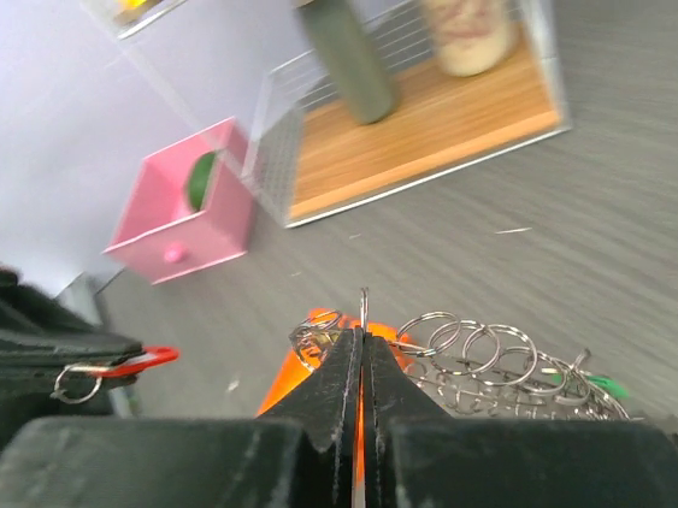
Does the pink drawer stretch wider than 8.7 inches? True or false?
False.
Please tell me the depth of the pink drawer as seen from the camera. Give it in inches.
20.8
